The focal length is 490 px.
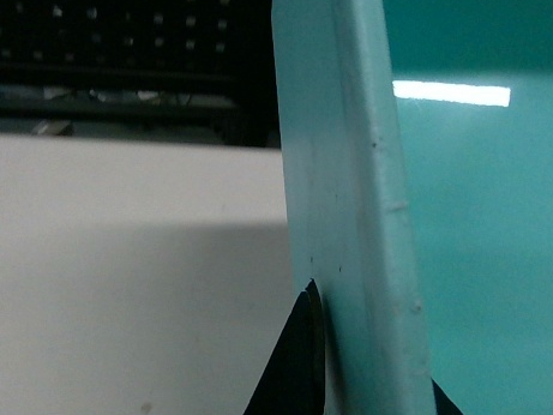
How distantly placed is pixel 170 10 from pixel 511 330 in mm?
498

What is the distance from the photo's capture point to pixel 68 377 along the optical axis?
27.0cm

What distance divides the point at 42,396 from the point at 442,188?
0.773ft

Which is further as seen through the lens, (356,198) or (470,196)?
(470,196)

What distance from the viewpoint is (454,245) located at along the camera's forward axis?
0.159 metres

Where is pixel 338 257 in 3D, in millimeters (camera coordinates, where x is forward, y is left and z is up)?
(86, -11, -9)

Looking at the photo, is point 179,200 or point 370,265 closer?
point 370,265

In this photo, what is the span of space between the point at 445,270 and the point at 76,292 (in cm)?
22.5

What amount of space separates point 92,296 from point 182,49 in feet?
1.239

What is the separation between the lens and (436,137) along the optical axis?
16.4 centimetres

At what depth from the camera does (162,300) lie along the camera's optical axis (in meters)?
0.299

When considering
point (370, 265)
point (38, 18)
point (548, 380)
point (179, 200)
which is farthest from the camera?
point (38, 18)

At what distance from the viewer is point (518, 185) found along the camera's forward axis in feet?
0.548

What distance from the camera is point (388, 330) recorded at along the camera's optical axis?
61mm

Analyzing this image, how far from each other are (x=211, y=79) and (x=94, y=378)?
0.422 m

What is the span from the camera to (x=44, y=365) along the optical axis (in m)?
0.271

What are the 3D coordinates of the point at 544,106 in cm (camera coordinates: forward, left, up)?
(17.3, -9.6, 3.7)

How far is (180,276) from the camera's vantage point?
1.011ft

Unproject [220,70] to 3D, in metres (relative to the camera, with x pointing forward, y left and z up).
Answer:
(0.605, 0.070, 0.172)

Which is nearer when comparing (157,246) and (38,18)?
(157,246)

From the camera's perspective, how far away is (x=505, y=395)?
0.511 ft

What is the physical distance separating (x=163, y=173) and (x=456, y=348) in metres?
0.266

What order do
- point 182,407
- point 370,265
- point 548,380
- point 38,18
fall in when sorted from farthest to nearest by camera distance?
point 38,18, point 182,407, point 548,380, point 370,265
